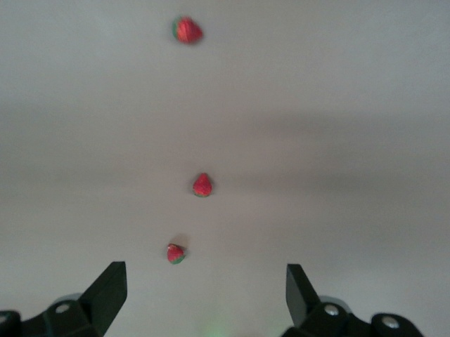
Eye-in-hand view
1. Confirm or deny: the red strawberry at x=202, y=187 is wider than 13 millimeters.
Yes.
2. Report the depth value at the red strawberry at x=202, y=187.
Approximately 447 millimeters.
